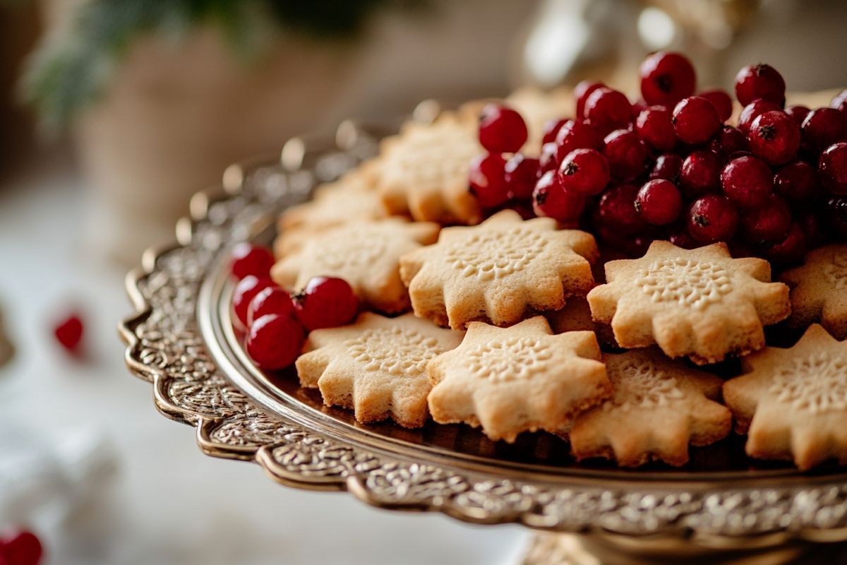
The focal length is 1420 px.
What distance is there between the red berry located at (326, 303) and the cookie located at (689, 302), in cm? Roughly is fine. 9 centimetres.
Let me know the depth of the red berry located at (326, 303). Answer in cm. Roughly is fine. 36 centimetres.
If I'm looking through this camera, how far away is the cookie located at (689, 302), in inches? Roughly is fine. 13 inches.
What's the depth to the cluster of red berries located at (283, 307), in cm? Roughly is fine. 37 centimetres.
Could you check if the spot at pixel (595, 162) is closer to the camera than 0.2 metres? No.
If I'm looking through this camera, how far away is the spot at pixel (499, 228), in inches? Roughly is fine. 14 inches.
